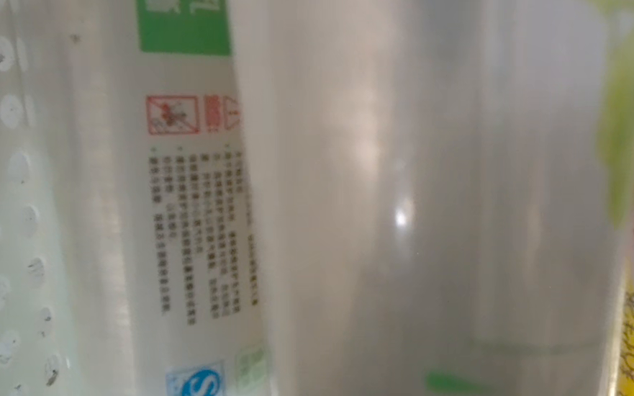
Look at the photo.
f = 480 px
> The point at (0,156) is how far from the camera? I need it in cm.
The depth is 15.0 cm.
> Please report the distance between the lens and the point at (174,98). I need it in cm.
Looks like 10.2 cm.
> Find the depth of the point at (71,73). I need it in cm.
About 10.4 cm from the camera.
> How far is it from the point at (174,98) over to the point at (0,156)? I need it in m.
Just about 0.072 m.
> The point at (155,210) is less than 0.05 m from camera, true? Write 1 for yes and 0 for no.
0
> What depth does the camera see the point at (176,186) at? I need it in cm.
Approximately 10.5 cm.
